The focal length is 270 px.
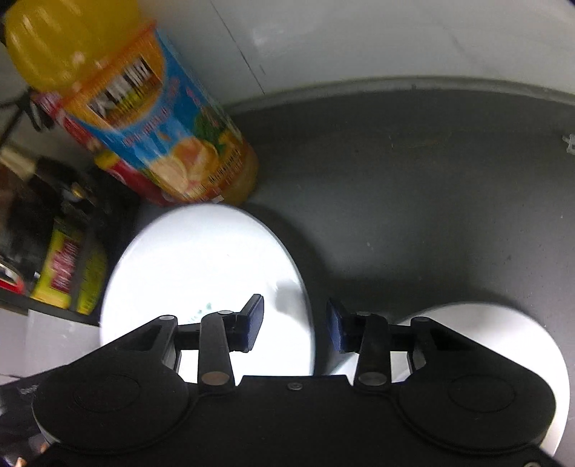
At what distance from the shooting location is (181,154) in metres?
0.151

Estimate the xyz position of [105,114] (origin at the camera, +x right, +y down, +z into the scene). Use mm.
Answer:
(-102, -65, 104)

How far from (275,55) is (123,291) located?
0.759 ft

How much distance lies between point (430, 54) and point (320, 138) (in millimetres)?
120

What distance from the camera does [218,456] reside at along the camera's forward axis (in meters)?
0.033

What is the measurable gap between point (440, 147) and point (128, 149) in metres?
0.226

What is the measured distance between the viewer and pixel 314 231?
0.193 metres

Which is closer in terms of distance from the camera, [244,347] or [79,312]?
[244,347]

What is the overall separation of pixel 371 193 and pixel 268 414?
0.171m

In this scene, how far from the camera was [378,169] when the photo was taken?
0.639 ft

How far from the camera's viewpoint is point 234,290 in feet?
0.621

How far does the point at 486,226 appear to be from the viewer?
152mm

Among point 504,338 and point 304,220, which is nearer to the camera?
point 504,338

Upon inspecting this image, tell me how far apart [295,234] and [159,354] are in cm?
14.4

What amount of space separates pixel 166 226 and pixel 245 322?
0.448 feet

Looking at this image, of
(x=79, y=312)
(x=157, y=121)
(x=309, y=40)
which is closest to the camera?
(x=157, y=121)

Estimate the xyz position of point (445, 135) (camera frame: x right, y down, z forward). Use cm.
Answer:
(12.4, -8.5, 18.5)

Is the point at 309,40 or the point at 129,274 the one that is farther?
the point at 129,274

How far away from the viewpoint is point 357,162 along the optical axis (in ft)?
0.663

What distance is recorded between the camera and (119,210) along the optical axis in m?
0.249

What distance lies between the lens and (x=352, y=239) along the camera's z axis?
7.14 inches

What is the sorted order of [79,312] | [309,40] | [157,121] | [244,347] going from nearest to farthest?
[244,347], [157,121], [309,40], [79,312]

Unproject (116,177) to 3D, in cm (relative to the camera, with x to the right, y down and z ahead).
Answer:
(-16.3, -5.4, 19.7)
